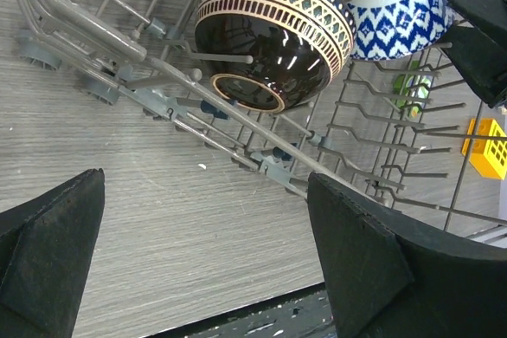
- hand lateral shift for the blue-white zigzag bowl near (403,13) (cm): 16.2 right
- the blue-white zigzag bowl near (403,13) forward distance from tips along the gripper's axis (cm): 19.1
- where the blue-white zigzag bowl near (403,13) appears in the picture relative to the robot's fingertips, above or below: above
